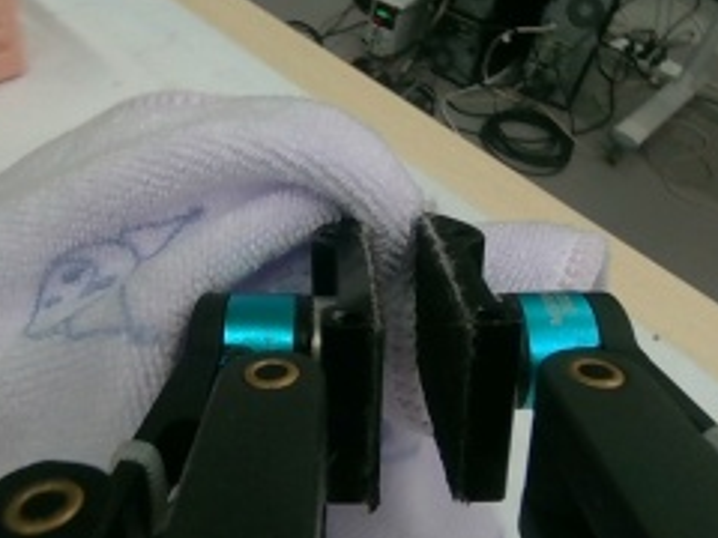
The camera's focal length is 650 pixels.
Which is the more distant of the spot at pixel column 557, row 109 and the spot at pixel column 351, row 231?

The spot at pixel column 557, row 109

Length of the straight line joining the spot at pixel column 243, row 396 and the spot at pixel column 710, row 518? A rough figure will do.

Approx. 0.04 m

Quick sanity check: the spot at pixel column 710, row 518 more than 0.029 m out from the camera? Yes or no?

Yes

Which of the spot at pixel column 243, row 396 and the spot at pixel column 10, row 294 is at the front, depth-wise?

The spot at pixel column 243, row 396

The spot at pixel column 240, row 324 and the spot at pixel column 100, row 345: which of them is farther from the lens?

The spot at pixel column 100, row 345

What's the straight distance from the spot at pixel column 240, row 324 over to the spot at pixel column 351, row 231? A rough figure will do.

Approx. 0.03 m

